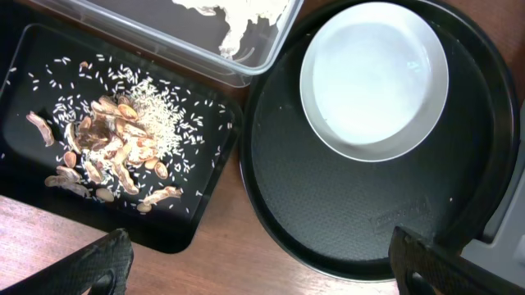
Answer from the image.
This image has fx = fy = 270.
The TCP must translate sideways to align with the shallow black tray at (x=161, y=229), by 12.5 centimeters to the left.
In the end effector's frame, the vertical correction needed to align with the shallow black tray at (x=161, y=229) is 15.9 centimeters down.
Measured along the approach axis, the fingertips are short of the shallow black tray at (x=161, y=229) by 17.5 centimeters.
